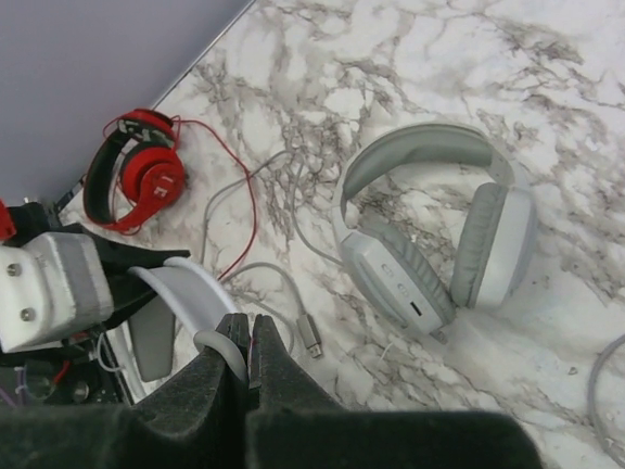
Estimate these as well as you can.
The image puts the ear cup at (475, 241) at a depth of 371 mm.
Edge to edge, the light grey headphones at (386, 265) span 175 mm.
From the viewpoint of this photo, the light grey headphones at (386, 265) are 400 mm away.
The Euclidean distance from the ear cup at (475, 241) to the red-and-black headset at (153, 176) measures 412 mm.
